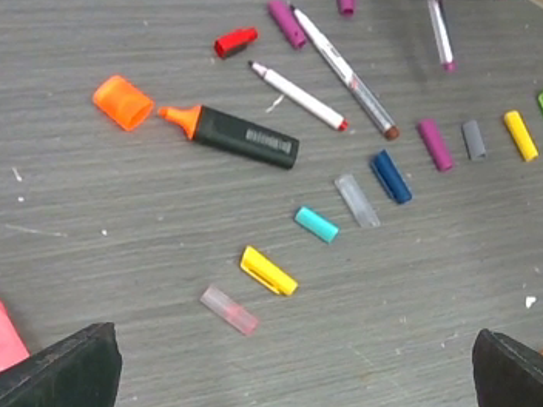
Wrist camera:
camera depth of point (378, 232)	434 mm.
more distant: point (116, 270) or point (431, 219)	Point (431, 219).
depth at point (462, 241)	445 mm.
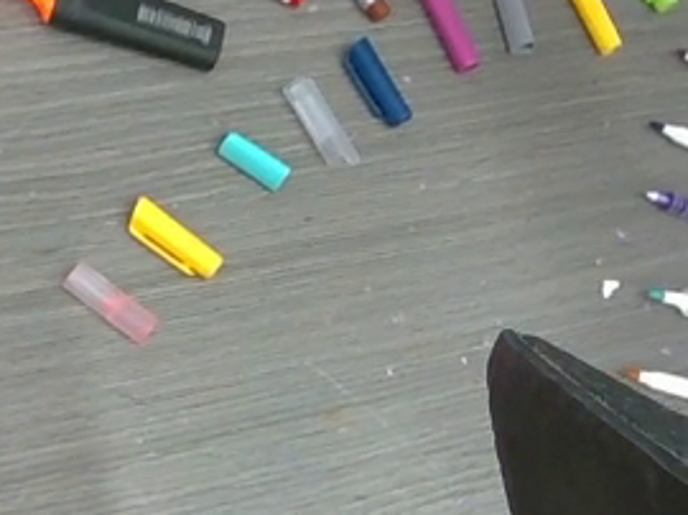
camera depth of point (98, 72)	412 mm.
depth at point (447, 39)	471 mm.
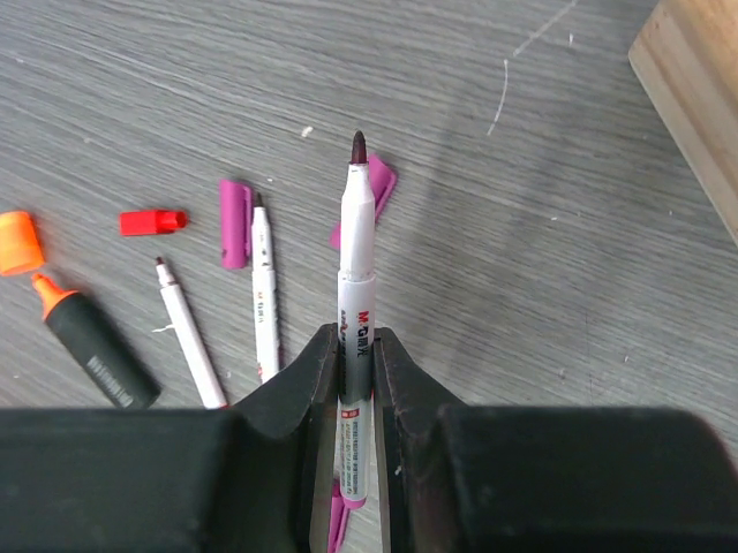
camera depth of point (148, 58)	227 mm.
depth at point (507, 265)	182 mm.
